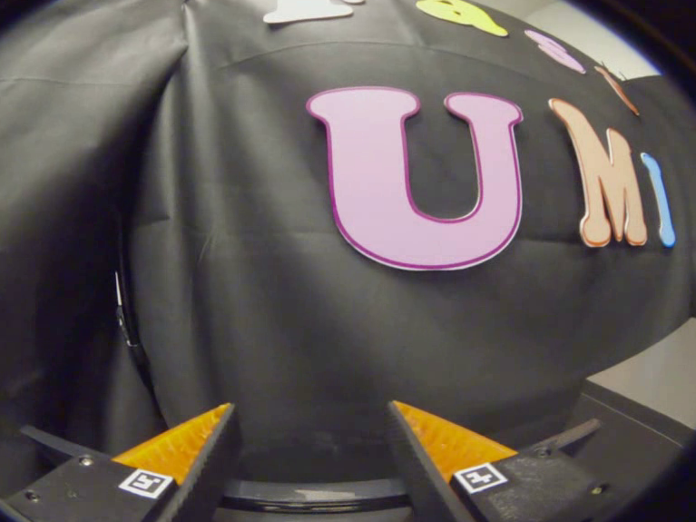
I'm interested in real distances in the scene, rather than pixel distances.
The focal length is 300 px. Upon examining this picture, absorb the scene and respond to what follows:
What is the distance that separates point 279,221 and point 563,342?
1.340ft

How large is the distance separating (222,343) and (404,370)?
0.199 meters

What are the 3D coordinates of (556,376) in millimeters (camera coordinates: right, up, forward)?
(303, -173, 314)

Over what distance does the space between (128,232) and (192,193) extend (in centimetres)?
10.4

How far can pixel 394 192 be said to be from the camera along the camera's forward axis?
12.13 inches

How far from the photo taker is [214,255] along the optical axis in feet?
0.946

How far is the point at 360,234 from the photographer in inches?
11.91

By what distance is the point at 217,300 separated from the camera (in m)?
0.286

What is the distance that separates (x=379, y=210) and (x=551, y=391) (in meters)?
0.371

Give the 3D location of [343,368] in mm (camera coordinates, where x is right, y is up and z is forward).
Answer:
(-3, -129, 294)

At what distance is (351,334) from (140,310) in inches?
9.92

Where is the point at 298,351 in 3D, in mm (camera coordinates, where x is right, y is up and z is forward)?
(-51, -108, 292)

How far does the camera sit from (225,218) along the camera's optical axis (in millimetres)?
292

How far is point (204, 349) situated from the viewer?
0.930 ft

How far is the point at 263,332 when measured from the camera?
0.289 metres

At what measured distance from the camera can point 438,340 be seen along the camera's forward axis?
301mm

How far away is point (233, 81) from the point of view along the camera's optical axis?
0.302 meters

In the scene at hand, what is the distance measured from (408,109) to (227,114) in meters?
0.214
